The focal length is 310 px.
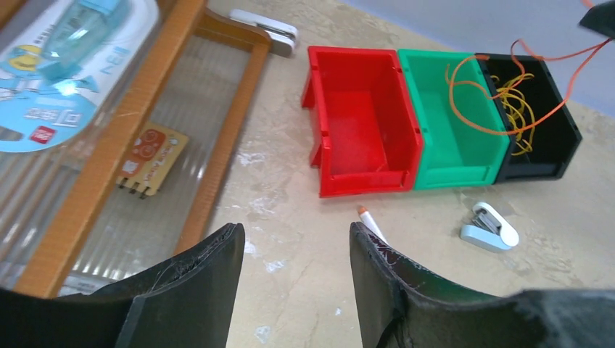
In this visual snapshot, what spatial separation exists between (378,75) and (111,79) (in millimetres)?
326

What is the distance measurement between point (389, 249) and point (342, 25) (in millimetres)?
496

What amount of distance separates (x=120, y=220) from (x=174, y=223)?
0.180 feet

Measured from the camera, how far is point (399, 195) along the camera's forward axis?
418 millimetres

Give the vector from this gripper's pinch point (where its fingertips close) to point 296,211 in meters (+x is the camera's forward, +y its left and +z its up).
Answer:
(0.234, 0.012, -0.017)

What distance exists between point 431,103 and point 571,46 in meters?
0.248

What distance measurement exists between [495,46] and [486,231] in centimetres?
33.9

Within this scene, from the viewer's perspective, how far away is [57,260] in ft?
0.581

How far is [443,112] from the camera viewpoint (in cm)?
48.4

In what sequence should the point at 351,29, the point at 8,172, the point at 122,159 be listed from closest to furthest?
the point at 122,159 → the point at 8,172 → the point at 351,29

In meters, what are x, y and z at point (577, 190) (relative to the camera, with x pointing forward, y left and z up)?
(0.483, -0.417, -0.021)

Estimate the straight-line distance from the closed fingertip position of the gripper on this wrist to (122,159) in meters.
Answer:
0.141

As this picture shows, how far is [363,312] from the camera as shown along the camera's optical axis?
0.110 m

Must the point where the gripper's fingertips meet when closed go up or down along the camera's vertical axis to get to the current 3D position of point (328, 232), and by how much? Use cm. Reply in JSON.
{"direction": "down", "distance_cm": 4.2}

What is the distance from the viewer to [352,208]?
0.398m

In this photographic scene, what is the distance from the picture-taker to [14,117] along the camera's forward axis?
205 mm

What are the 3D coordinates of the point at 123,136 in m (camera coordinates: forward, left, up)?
(0.213, 0.130, 0.028)

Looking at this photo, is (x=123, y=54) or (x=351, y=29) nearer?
(x=123, y=54)

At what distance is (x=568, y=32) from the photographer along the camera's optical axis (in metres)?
0.478

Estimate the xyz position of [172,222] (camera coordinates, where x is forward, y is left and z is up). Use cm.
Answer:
(34.3, 15.5, -5.1)

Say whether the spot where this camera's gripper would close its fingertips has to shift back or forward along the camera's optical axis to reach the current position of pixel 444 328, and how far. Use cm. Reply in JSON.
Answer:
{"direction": "back", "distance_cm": 10.0}

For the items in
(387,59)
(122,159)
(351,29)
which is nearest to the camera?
(122,159)

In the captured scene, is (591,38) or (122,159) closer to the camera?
(122,159)

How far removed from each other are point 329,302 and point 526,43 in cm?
52.2

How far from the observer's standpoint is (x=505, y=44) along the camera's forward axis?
0.524 m

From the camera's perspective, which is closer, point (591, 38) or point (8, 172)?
point (8, 172)

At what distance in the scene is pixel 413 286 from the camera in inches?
2.96
